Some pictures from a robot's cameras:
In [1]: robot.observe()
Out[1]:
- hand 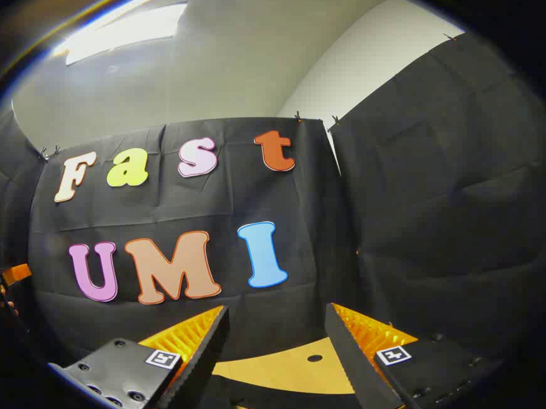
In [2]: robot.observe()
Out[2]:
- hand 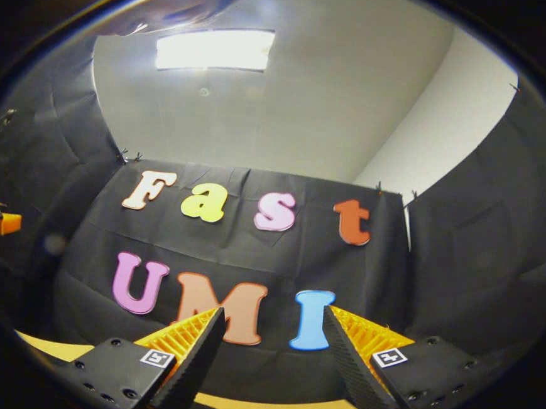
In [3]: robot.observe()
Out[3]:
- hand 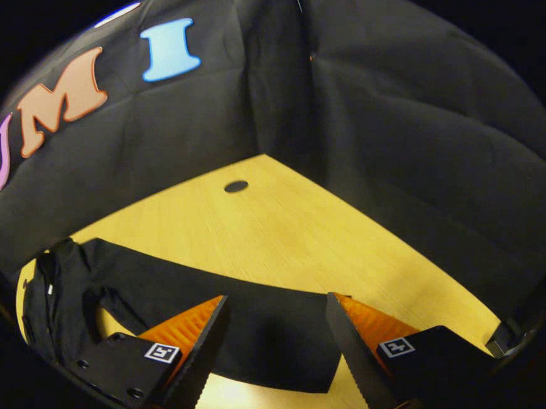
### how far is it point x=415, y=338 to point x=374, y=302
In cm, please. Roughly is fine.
14 cm.

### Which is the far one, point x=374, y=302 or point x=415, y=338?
Point x=374, y=302.

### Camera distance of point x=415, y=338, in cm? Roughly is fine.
5 cm.

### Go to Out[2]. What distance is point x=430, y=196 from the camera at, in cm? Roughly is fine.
113 cm.

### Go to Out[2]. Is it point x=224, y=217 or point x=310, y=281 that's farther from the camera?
Point x=224, y=217.

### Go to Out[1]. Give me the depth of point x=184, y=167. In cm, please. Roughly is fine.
102 cm.

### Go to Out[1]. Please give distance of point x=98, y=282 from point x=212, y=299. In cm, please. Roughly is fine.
58 cm.

